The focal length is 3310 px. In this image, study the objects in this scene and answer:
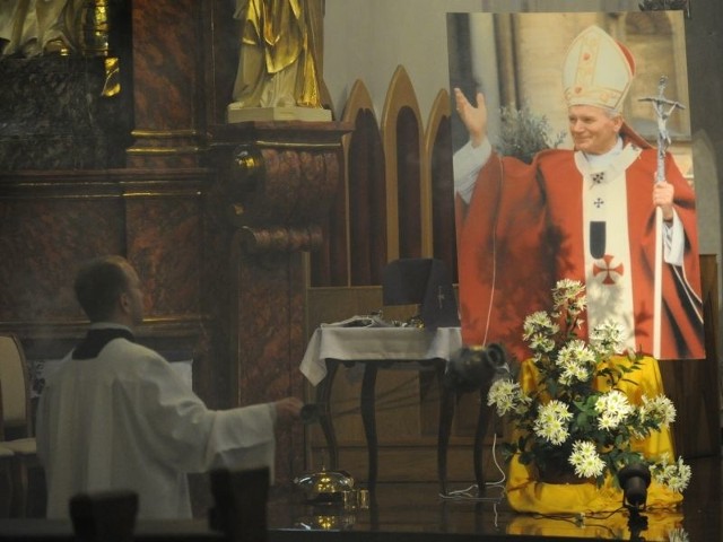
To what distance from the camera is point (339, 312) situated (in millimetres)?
14430

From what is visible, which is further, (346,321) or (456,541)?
(346,321)

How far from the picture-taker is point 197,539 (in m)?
9.61

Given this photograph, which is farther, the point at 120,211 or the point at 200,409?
the point at 120,211

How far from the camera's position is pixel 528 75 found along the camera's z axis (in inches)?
511

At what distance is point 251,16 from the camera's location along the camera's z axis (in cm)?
1395

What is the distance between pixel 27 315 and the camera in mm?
13906

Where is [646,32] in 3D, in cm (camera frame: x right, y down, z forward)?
(112, -94, 1296)

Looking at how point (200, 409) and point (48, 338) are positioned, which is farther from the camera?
point (48, 338)

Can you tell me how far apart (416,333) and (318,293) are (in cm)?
80

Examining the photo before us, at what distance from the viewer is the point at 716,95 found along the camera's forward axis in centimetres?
1767

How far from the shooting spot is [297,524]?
1191cm

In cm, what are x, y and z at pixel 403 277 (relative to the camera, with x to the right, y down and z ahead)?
(18, 3, 1439)

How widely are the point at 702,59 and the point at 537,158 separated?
15.6 feet

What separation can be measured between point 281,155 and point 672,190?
184 centimetres

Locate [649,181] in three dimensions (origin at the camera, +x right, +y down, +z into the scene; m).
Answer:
(1.12, -0.35, 12.90)

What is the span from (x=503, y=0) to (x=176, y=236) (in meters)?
2.24

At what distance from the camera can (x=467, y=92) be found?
1300 cm

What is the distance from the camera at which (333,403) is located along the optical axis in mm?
14352

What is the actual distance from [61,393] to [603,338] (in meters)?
2.27

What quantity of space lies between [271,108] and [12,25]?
48.1 inches
